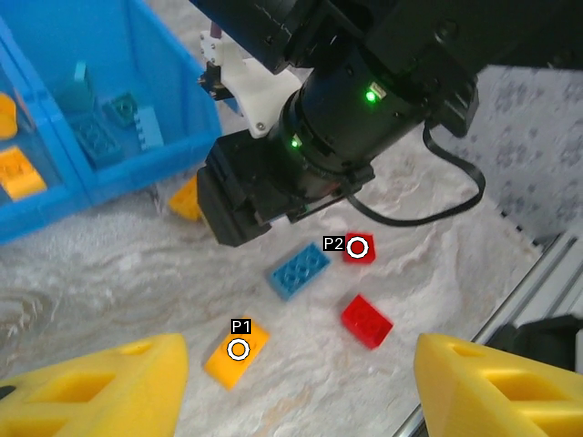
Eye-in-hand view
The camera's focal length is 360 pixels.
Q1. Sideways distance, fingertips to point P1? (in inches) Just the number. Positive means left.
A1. 2.2

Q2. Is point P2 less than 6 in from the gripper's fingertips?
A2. no

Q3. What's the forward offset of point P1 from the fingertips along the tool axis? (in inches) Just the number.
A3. 6.7

